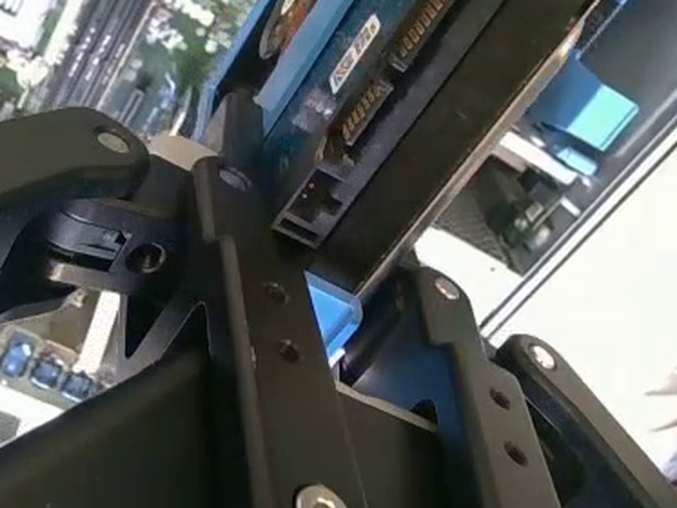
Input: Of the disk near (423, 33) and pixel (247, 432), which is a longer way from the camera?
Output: disk near (423, 33)
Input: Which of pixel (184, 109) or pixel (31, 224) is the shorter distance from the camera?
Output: pixel (31, 224)
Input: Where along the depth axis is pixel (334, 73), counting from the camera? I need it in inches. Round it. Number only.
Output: 5
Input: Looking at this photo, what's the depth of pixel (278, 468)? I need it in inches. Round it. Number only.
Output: 3
